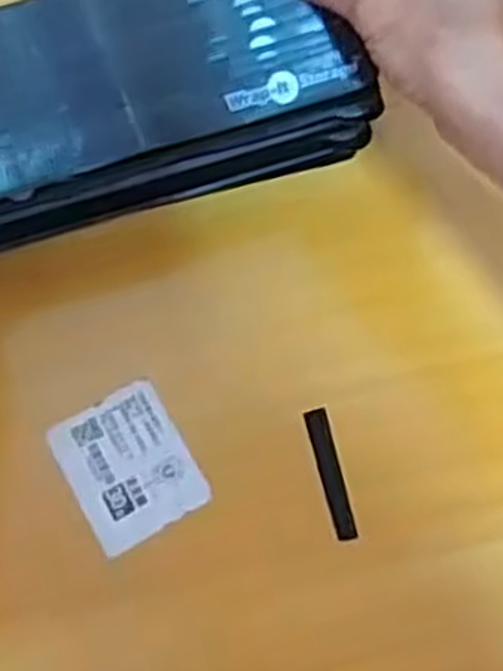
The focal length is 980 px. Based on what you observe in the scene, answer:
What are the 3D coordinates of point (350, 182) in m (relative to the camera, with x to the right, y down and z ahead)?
(0.048, -0.075, 0.476)

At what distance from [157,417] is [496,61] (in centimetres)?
20.1

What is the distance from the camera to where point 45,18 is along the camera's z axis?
0.400 meters

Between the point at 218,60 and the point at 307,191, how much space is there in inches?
4.19

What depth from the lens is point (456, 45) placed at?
1.099 feet

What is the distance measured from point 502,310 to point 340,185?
0.097m

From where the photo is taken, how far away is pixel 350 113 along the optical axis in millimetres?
419

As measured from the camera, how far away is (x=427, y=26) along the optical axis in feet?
1.110

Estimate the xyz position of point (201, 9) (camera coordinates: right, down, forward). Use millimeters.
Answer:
(-21, -136, 399)

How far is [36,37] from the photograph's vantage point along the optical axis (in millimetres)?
395

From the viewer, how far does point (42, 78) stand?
386 mm

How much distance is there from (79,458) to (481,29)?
0.767ft

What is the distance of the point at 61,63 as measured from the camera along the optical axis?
0.391 m

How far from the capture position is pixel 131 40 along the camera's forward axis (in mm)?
395

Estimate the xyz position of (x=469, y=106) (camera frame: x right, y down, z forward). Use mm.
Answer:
(76, -79, 334)

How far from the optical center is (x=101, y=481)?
414 mm
